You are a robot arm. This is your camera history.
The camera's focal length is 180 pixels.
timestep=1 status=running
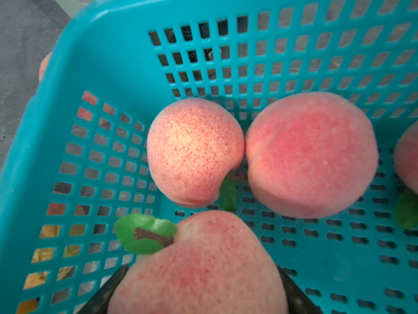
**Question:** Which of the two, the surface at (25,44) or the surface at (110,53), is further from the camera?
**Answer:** the surface at (25,44)

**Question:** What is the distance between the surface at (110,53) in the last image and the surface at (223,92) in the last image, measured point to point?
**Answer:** ~3.2 inches

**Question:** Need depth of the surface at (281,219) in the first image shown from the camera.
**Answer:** ~5.7 inches

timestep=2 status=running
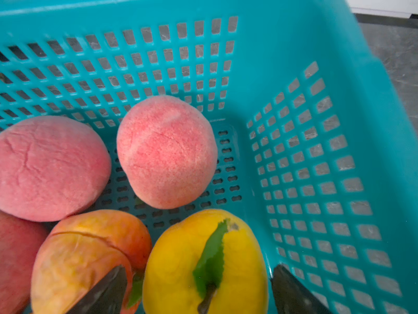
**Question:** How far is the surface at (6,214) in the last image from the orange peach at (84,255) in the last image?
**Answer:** ~2.5 inches

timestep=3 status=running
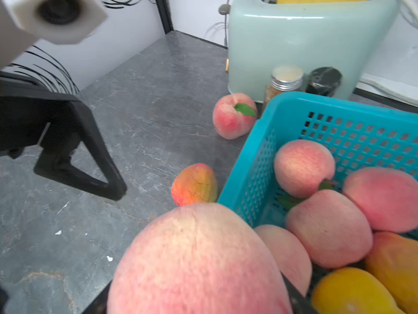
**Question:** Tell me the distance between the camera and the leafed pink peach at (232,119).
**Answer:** ~11.6 inches

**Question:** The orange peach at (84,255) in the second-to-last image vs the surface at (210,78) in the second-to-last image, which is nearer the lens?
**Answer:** the orange peach at (84,255) in the second-to-last image

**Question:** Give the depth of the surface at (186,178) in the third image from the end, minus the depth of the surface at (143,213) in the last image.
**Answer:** -7.5 inches

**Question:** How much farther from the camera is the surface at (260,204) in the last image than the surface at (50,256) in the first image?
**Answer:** 6.9 inches

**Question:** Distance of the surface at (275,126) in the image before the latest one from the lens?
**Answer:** ~5.5 inches

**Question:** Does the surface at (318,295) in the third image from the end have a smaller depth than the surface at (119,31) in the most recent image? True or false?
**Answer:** true

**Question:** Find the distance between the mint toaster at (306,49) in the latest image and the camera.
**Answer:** ~10.4 inches

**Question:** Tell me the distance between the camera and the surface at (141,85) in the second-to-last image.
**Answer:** ~5.2 inches

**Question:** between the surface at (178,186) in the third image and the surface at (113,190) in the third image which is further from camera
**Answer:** the surface at (178,186) in the third image

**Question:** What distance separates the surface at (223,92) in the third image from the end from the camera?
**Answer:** ~5.3 inches

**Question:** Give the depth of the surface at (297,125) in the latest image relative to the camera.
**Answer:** ~10.2 inches

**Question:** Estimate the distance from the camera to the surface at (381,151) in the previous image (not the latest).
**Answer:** ~3.2 inches

